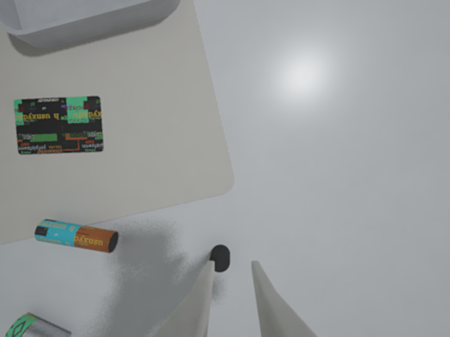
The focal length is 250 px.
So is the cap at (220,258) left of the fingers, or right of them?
Left.
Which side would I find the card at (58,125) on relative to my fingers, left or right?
Left.
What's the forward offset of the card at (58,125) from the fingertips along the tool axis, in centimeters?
~10.7 centimeters.
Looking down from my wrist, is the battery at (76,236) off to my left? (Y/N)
Y.
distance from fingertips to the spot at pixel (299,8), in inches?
~9.2 inches.
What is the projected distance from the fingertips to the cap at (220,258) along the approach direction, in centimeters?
~9.3 centimeters.
